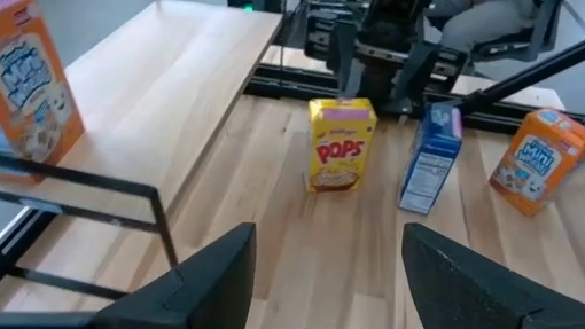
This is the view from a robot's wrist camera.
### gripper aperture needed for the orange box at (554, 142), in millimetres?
around 76 mm

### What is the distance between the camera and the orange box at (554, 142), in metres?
around 0.436 m

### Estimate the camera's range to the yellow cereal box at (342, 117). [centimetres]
around 42.1 cm

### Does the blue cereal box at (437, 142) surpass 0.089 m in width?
no

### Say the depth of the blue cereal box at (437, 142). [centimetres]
around 40.7 cm

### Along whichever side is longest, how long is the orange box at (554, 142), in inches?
around 5.0 in

